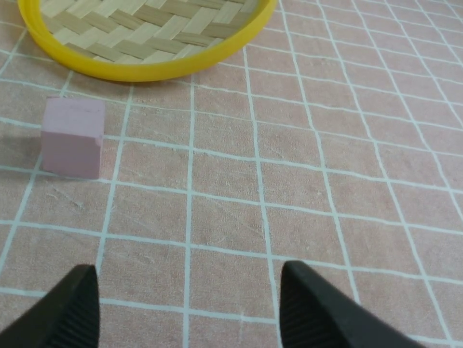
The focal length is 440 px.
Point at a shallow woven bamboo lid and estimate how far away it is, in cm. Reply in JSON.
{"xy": [124, 32], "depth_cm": 37.2}
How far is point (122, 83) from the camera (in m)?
0.343
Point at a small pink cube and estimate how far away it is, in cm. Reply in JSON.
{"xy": [72, 123], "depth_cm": 25.2}
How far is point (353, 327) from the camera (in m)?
0.082
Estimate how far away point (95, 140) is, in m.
0.249
